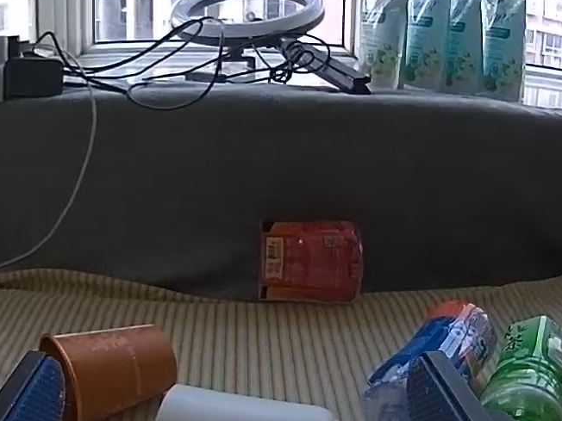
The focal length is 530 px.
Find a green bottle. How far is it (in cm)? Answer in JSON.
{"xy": [526, 387], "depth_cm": 28.6}
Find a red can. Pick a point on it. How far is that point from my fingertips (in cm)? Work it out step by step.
Where the fingertips would meet: pixel (235, 354), depth ≈ 13.1 cm
Red can: pixel (305, 259), depth ≈ 49.0 cm
Forward = object depth - fingertip depth = 49.0 - 13.1 = 35.9 cm
Right of the fingertips ≈ 6.4 cm
Down from the fingertips ≈ 0.5 cm
Distance = √(forward² + right² + down²) = √(35.9² + 6.4² + 0.5²) = 36.5 cm
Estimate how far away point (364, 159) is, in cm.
53.1
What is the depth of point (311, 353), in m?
0.439
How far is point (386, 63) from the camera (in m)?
0.679
